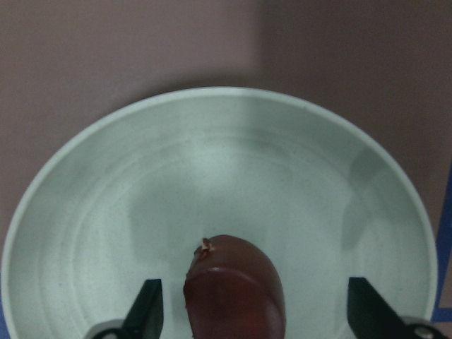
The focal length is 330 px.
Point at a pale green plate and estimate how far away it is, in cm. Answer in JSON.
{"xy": [212, 162], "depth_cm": 15.6}
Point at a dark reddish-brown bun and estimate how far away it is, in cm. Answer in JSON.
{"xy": [236, 289], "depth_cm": 13.3}
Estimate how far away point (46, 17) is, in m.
0.141
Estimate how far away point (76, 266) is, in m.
0.164
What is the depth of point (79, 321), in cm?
17.1
